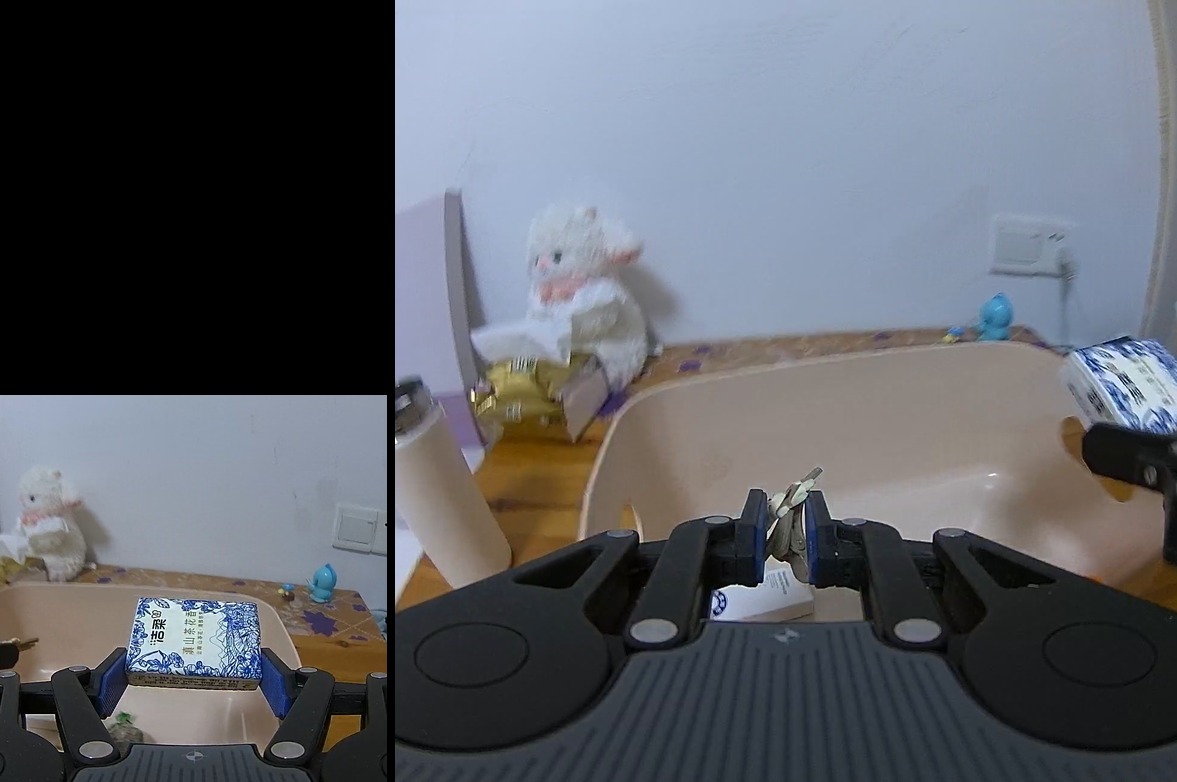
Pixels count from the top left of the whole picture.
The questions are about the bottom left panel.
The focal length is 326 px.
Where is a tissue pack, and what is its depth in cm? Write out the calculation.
Location: (194, 643)
Endpoints: (129, 640), (261, 647)
Span in the image = sqrt((261 - 129)**2 + (647 - 640)**2) = 132 px
True span ~ 5.6 cm
Depth = focal length * true span / span in the image = 326 * 5.6 / 132 = 13.8 cm
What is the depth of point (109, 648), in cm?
35.5
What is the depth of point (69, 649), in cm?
35.8
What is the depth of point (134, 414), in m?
0.576
